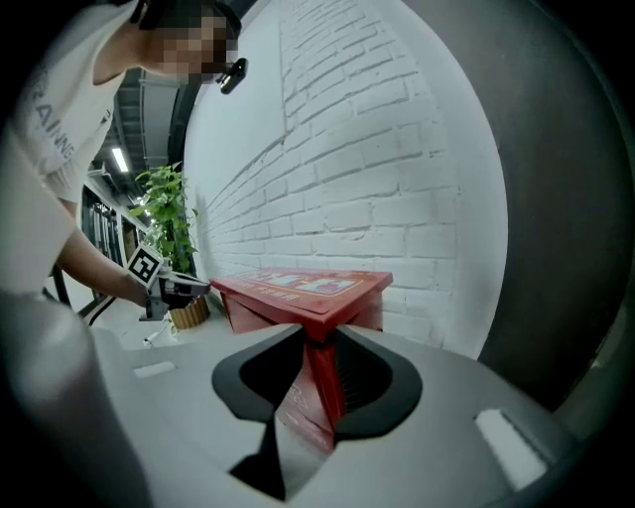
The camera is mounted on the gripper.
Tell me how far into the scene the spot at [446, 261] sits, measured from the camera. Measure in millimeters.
215
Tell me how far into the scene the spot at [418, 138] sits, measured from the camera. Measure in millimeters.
198
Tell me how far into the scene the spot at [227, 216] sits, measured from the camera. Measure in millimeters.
769
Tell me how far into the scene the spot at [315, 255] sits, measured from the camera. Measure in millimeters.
407
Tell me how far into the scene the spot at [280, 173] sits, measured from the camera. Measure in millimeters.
429
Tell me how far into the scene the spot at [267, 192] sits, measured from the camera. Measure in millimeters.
490
